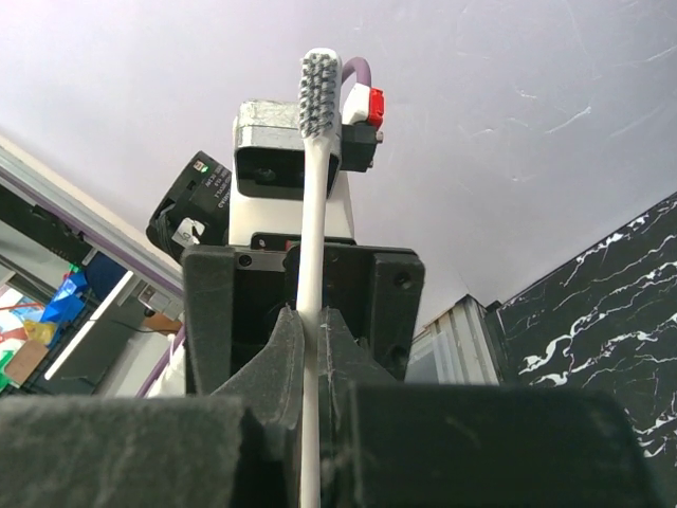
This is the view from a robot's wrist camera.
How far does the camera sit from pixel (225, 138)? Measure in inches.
25
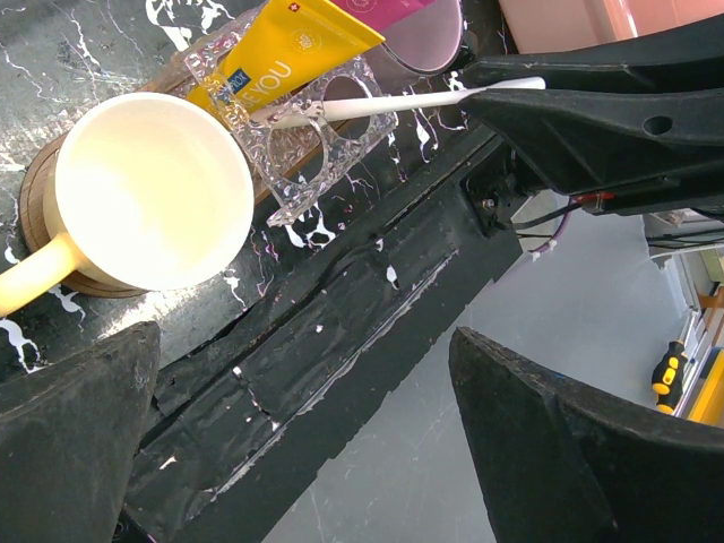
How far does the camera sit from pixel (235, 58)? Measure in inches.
9
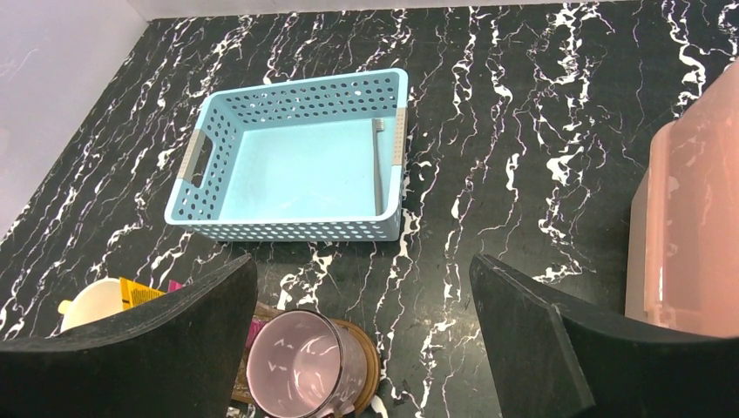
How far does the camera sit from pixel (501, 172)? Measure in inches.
18
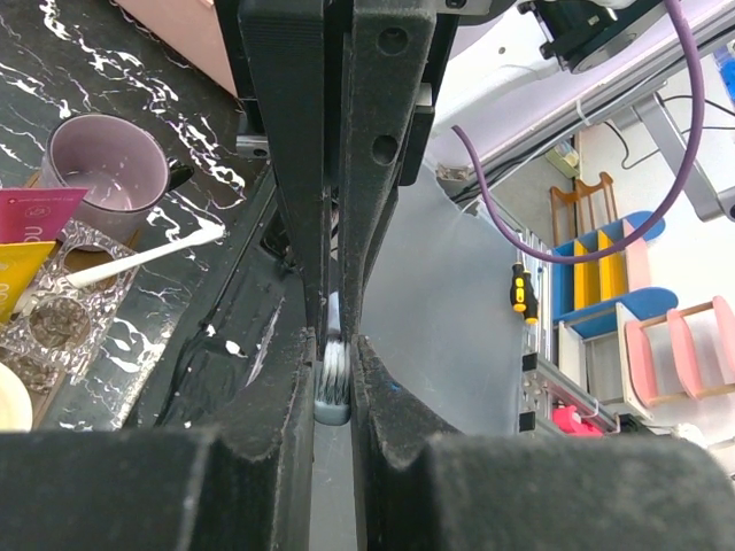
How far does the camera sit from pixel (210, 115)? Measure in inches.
24
